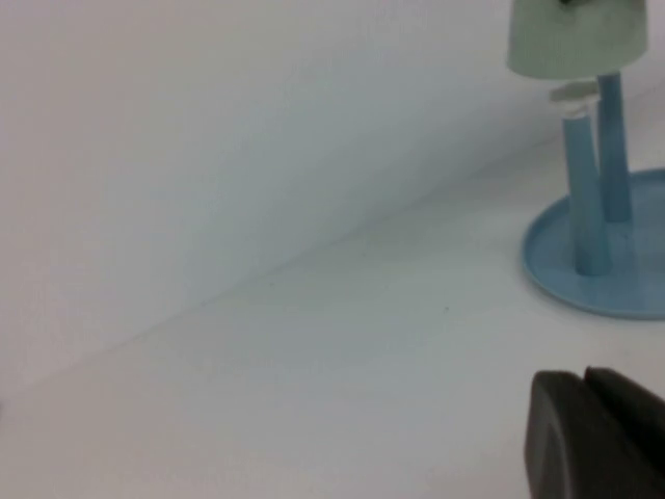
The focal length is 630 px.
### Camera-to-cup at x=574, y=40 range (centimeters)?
36.3

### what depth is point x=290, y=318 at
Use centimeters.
48.8

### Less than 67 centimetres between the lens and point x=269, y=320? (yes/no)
Yes

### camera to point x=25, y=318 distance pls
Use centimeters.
49.5

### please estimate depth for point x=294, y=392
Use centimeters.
41.5

